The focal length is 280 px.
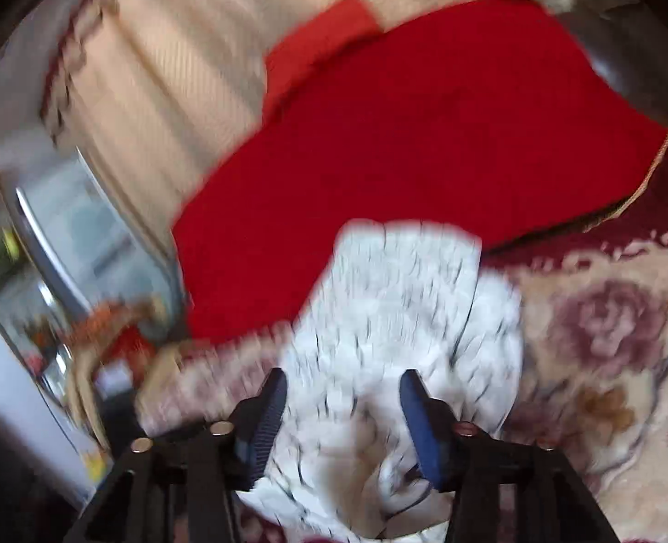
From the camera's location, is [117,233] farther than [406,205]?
Yes

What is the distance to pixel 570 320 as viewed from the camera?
199 millimetres

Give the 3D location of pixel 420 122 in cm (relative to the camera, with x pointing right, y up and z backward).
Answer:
(15.2, 27.3, -44.1)

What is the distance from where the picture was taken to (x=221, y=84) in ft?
2.639

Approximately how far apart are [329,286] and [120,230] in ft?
4.721

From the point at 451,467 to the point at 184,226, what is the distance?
1.100 metres

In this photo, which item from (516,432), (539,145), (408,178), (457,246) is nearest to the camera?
(516,432)

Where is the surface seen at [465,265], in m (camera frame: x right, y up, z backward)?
(0.127, 0.007, -0.251)

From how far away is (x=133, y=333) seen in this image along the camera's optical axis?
2.777 ft

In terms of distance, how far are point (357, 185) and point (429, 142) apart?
0.533ft

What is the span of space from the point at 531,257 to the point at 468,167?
182 mm

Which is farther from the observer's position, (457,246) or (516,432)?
(457,246)

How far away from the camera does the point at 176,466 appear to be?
59mm

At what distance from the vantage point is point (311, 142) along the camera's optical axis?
0.585 metres

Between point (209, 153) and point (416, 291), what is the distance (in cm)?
105.1

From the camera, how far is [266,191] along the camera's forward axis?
0.676 metres

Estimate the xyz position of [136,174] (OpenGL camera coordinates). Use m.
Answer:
(-0.973, 0.508, -1.084)

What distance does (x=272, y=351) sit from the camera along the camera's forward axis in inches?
19.18

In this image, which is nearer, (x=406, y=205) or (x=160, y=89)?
(x=406, y=205)

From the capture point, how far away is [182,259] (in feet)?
3.171

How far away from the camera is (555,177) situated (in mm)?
317

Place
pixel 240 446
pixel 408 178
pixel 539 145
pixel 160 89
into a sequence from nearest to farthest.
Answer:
pixel 240 446, pixel 539 145, pixel 408 178, pixel 160 89

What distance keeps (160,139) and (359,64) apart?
0.949 m
